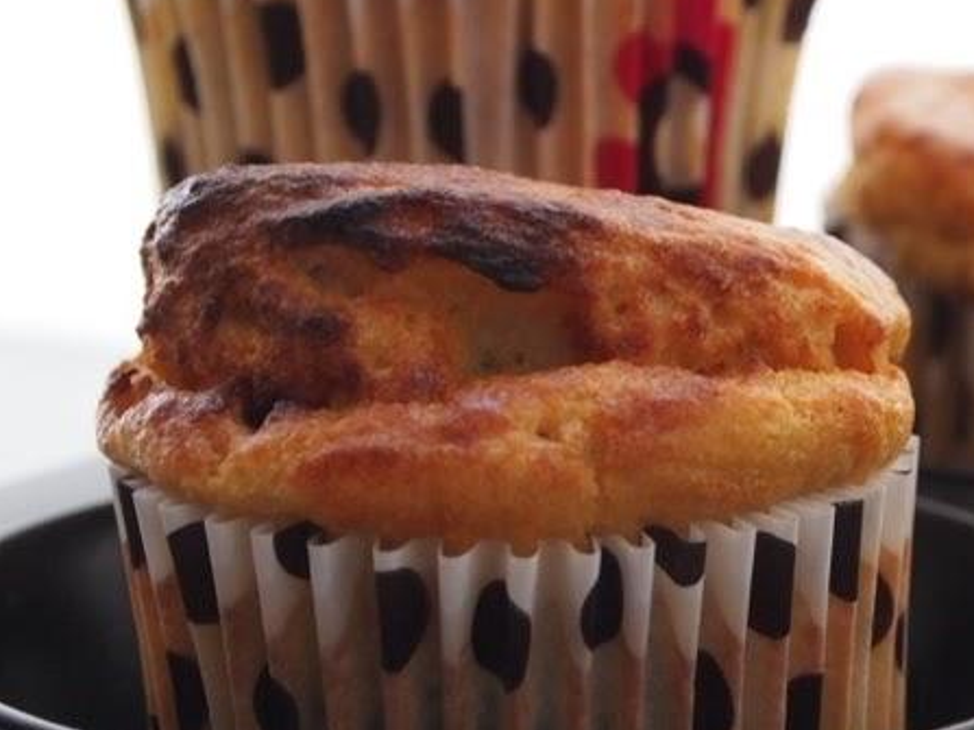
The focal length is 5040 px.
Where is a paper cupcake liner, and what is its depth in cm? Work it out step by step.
Location: (521, 643)
Endpoints: (140, 643), (901, 637)
Apparent size = sqrt((901 - 140)^2 + (643 - 637)^2) = 761 px
Actual size: about 5.6 cm
Depth = focal length * actual size / apparent size = 5040 * 5.6 / 761 = 37.1 cm
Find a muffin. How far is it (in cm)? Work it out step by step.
Location: (508, 478)
Endpoints: (101, 432), (907, 526)
Apparent size = sqrt((907 - 101)^2 + (526 - 432)^2) = 811 px
Actual size: about 6.0 cm
Depth = focal length * actual size / apparent size = 5040 * 6.0 / 811 = 37.3 cm
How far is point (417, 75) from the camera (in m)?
0.431
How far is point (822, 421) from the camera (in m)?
0.375
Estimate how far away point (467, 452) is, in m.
0.363
